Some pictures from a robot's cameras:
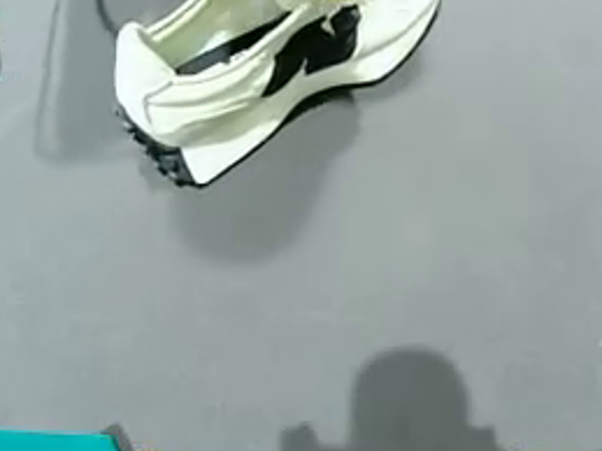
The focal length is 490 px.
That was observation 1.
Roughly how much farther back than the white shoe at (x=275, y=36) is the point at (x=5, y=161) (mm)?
Roughly 103 mm.
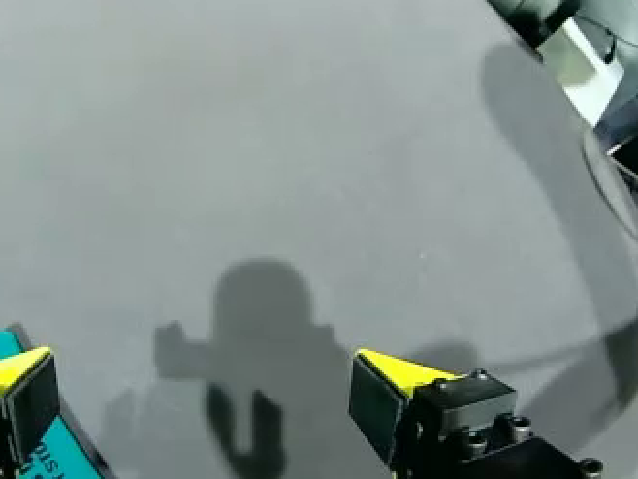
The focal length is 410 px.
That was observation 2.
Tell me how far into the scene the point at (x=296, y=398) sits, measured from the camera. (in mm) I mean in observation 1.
Roughly 288 mm.
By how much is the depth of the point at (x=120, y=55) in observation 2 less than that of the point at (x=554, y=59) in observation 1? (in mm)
53 mm.
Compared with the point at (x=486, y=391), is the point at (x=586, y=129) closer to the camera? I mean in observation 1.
No.
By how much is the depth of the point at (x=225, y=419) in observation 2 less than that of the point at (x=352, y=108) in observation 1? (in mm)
91 mm.
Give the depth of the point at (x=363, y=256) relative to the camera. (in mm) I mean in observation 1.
Roughly 319 mm.
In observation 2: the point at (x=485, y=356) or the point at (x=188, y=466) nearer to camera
The point at (x=188, y=466).
